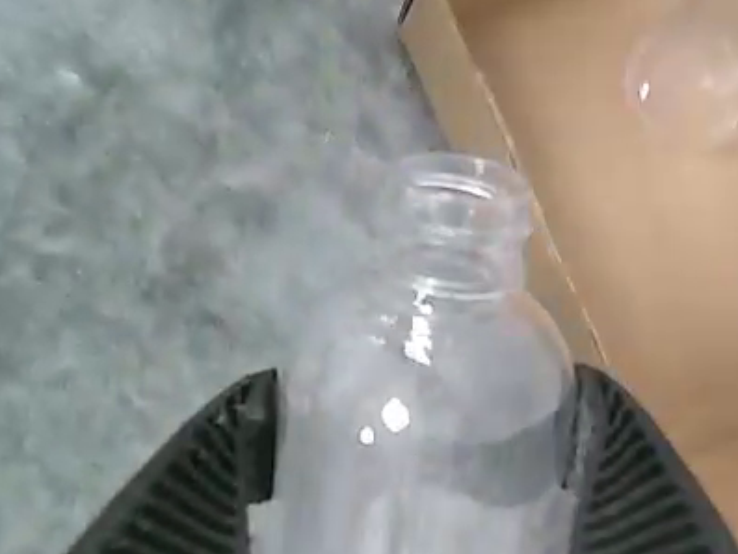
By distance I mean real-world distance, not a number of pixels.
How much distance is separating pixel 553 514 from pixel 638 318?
0.446ft

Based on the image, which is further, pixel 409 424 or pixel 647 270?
pixel 647 270

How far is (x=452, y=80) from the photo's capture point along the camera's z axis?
221 millimetres

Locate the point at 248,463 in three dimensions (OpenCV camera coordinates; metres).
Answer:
(-0.016, 0.025, 0.117)

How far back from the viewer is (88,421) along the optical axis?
22.4 cm

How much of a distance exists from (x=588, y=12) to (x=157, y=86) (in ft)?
0.428

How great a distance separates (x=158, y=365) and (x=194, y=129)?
0.205ft

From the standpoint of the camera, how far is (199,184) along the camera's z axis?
0.226 meters

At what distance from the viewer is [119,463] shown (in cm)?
22.6

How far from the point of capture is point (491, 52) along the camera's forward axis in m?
0.249

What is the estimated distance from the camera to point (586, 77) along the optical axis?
0.254m

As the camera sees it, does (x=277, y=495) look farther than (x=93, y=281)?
No

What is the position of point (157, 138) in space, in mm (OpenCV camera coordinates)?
(-55, -36, 226)

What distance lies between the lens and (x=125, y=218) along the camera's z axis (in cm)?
22.4

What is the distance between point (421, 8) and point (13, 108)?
106 millimetres

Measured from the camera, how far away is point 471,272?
135 millimetres
